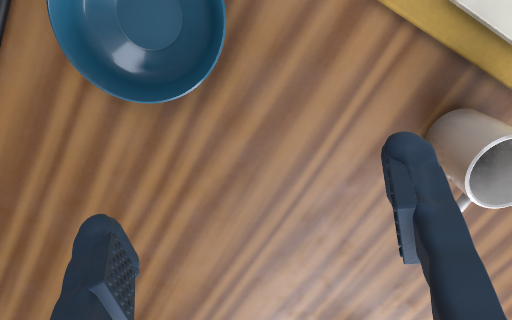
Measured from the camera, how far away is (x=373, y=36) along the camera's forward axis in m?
0.336

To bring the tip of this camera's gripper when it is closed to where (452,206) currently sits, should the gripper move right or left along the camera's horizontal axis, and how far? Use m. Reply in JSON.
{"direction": "right", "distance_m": 0.052}

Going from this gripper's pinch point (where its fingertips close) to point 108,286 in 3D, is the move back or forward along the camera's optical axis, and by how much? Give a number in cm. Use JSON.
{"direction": "back", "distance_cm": 3.3}

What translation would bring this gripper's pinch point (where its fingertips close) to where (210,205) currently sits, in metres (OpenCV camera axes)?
(-0.053, 0.037, 0.278)

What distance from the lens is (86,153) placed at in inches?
14.90

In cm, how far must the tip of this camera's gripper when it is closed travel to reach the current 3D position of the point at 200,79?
19.6

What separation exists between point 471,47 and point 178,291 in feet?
1.475

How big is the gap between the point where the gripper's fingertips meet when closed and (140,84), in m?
0.235

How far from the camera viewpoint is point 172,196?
405mm

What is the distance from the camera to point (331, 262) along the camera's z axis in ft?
1.498

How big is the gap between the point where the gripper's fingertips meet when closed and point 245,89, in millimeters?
238

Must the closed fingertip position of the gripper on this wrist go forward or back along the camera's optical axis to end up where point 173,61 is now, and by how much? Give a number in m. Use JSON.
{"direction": "forward", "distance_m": 0.193}

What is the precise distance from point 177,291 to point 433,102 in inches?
15.64

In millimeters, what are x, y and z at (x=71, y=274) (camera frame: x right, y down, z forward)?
(-59, 37, 110)

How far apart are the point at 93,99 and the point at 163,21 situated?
0.111 metres

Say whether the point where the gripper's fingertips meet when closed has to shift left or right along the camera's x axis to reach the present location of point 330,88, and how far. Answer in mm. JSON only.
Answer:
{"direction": "right", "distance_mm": 79}

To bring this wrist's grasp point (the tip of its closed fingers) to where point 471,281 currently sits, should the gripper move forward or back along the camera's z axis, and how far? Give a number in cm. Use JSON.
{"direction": "back", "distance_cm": 6.7}

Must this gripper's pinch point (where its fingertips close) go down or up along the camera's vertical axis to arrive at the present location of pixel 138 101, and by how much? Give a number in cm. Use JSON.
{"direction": "up", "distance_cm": 7.0}

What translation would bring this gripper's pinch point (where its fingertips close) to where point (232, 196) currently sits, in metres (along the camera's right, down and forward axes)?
(-0.026, 0.026, 0.274)

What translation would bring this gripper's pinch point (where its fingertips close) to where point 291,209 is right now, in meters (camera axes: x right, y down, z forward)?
(0.045, 0.043, 0.284)
